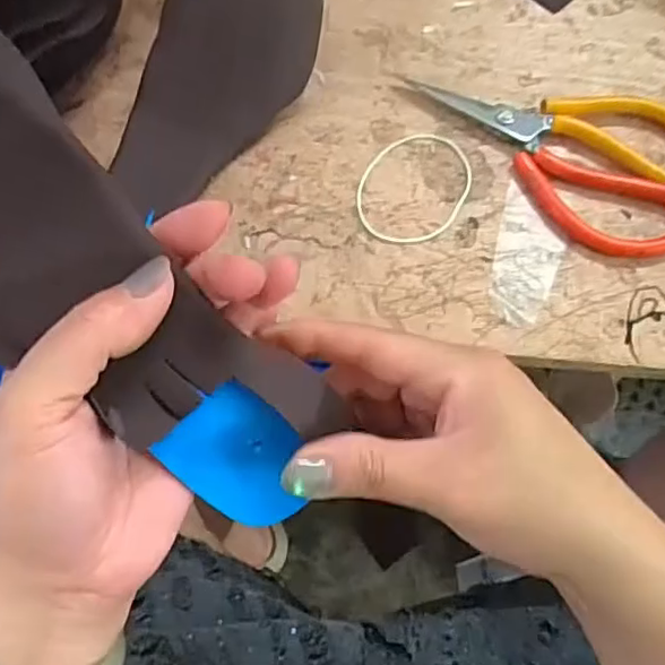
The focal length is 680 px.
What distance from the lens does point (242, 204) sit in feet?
1.299

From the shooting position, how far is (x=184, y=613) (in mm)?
445

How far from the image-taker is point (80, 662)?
234 mm

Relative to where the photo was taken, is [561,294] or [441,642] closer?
[561,294]

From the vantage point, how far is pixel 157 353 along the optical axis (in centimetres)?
23.6

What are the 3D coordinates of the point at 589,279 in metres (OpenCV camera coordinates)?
(0.142, -0.029, 0.375)

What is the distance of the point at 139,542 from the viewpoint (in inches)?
9.20

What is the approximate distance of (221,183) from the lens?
40.2 centimetres

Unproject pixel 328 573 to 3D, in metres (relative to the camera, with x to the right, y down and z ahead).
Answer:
(-0.006, 0.353, 0.992)

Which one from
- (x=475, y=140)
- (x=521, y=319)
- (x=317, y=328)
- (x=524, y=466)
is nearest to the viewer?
(x=524, y=466)

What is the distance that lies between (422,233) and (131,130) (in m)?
0.181

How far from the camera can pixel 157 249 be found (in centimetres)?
23.1

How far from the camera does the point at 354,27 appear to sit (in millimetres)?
454

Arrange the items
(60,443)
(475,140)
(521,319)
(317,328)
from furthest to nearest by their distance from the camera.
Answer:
1. (475,140)
2. (521,319)
3. (317,328)
4. (60,443)

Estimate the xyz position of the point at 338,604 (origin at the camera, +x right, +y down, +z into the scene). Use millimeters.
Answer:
(9, 395, 987)

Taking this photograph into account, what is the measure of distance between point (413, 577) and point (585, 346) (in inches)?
28.40

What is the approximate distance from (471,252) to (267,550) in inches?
26.15

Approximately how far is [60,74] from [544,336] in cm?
31.1

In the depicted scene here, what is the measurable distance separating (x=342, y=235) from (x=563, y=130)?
0.149 meters

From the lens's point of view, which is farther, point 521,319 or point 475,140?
point 475,140

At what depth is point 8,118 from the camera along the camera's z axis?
0.666 feet

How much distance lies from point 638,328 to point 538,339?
0.179ft
